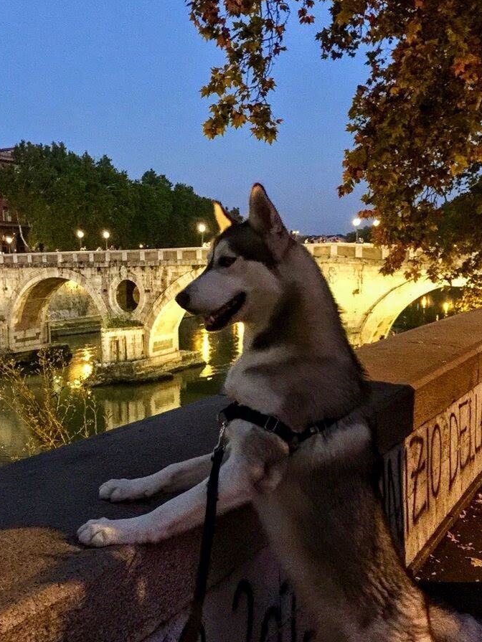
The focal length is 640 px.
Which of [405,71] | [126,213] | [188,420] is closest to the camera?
[188,420]

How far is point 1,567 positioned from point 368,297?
87.0ft

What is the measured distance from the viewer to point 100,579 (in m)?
1.33

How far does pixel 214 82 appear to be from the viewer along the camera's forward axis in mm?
5332

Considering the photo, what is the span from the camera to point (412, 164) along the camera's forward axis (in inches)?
291

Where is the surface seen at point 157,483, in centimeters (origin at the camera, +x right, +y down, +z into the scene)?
(-25, 49, 189)

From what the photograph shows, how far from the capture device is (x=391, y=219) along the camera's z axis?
786 centimetres

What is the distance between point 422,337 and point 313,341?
9.88ft

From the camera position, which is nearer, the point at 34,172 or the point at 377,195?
the point at 377,195

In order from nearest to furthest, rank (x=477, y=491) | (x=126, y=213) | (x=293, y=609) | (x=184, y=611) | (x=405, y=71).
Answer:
(x=184, y=611), (x=293, y=609), (x=477, y=491), (x=405, y=71), (x=126, y=213)

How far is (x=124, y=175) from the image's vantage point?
52.4 m

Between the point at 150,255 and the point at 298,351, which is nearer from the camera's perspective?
the point at 298,351

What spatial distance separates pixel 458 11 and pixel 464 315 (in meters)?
2.73

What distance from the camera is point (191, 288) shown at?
1.92 meters

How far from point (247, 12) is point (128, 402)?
23172 mm

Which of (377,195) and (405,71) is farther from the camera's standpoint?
(377,195)

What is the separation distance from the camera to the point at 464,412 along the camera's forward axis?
4.16 meters

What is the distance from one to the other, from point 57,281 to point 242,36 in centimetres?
3647

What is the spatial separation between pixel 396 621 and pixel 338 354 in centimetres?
76

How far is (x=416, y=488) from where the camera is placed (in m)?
3.34

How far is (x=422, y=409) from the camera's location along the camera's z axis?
321 cm

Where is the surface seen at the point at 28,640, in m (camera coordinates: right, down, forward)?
(-0.40, 0.60, 1.16)

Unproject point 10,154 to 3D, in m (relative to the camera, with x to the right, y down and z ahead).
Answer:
(-23.18, -16.68, 64.90)
